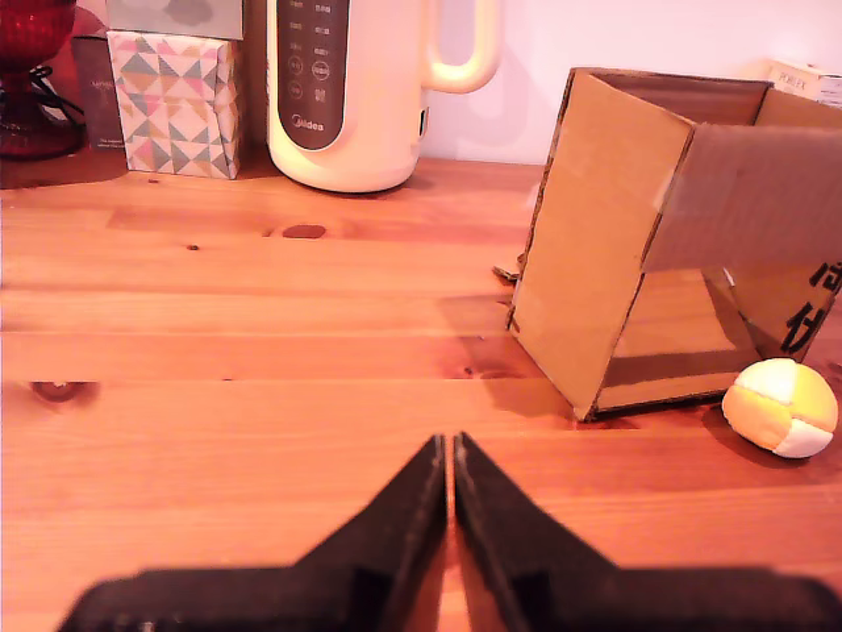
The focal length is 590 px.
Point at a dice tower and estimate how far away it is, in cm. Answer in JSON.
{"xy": [599, 252], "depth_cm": 30.2}
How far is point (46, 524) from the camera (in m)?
0.247
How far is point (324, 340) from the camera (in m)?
0.372
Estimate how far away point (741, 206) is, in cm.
27.7
